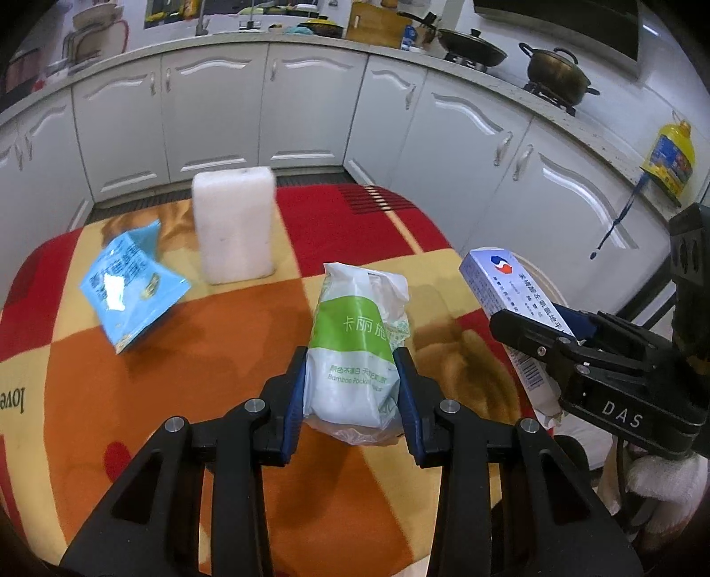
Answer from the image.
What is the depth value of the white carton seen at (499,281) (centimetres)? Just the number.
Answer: 15.1
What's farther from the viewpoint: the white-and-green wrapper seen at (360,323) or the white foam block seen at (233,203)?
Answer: white foam block
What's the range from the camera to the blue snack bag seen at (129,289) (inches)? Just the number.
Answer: 5.9
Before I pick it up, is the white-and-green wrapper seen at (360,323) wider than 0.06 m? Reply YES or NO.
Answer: NO
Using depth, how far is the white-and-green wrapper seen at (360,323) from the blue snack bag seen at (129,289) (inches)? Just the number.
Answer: 6.8
